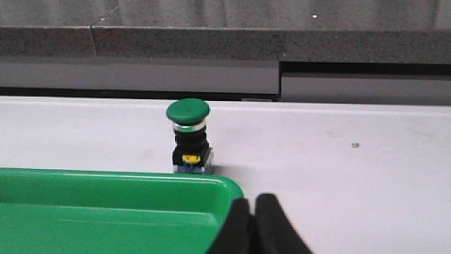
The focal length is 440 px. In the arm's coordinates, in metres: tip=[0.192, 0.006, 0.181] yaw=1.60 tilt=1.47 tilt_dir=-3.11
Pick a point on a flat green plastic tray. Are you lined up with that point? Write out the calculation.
Flat green plastic tray: pixel (83, 235)
Going straight down, the gripper lands: below the image
Error right in the image ≈ -0.144 m
Error up in the image ≈ 0.185 m
Image right, in the arm's axes = (cos(yaw), sin(yaw)) = (cos(1.60), sin(1.60)) = (-0.029, 1.000)
Image up, in the arm's axes = (-sin(yaw), cos(yaw)) = (-1.000, -0.029)
Move = error right · image right + error up · image up = -0.144 · (-0.029, 1.000) + 0.185 · (-1.000, -0.029) = (-0.181, -0.149) m
Goal = tip + move = (0.192, 0.006) + (-0.181, -0.149) = (0.011, -0.143) m
Length of the move = √((-0.181)² + (-0.149)²) = 0.234 m
Lined up (within 0.02 m)? 0.234 ≥ 0.02, so no
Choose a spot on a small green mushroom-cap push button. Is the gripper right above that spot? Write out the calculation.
Small green mushroom-cap push button: pixel (188, 112)
Going straight down, the gripper lands: below the image
Error right in the image ≈ -0.060 m
Error up in the image ≈ 0.250 m
Image right, in the arm's axes = (cos(yaw), sin(yaw)) = (cos(1.60), sin(1.60)) = (-0.029, 1.000)
Image up, in the arm's axes = (-sin(yaw), cos(yaw)) = (-1.000, -0.029)
Move = error right · image right + error up · image up = -0.060 · (-0.029, 1.000) + 0.250 · (-1.000, -0.029) = (-0.248, -0.067) m
Goal = tip + move = (0.192, 0.006) + (-0.248, -0.067) = (-0.056, -0.061) m
Length of the move = √((-0.248)² + (-0.067)²) = 0.257 m
Lined up (within 0.02 m)? 0.257 ≥ 0.02, so no
